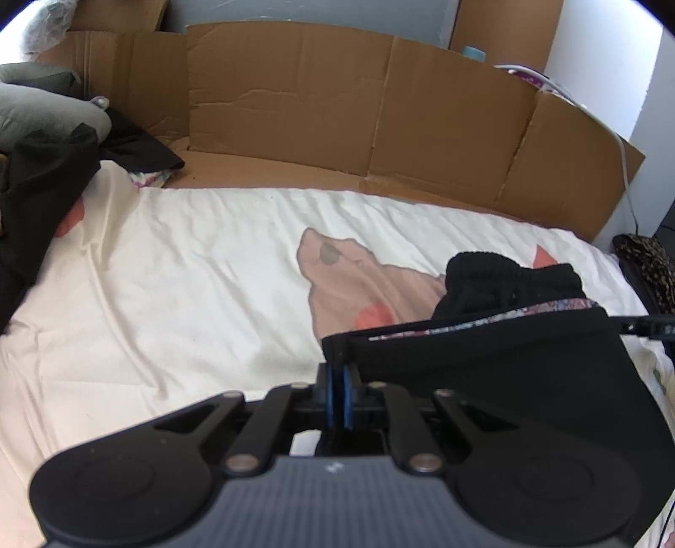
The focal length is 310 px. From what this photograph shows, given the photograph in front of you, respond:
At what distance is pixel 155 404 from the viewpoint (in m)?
0.158

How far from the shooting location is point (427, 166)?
0.411 meters

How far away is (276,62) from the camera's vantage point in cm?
33.4

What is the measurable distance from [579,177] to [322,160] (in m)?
0.412

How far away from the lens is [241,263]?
0.248 m

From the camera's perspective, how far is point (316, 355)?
200 mm

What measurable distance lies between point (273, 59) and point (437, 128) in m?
0.248

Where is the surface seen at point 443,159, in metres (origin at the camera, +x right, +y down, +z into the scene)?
(0.157, -0.193, 0.397)

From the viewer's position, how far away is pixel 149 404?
15.6 cm

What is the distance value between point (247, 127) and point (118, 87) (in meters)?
0.252

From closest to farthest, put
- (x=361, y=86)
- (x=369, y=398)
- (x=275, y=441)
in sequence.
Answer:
1. (x=275, y=441)
2. (x=369, y=398)
3. (x=361, y=86)

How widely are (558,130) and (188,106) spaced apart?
56.1cm

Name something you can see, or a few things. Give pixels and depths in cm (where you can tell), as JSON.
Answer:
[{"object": "garment", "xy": [485, 371]}, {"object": "white bedsheet", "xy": [190, 274], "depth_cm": 23.1}]

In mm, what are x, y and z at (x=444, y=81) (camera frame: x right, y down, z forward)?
(144, -278, 319)

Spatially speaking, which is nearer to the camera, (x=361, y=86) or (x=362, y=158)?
(x=361, y=86)

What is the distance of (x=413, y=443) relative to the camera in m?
0.062

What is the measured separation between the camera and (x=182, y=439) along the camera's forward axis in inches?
2.43

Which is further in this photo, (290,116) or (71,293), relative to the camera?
(290,116)
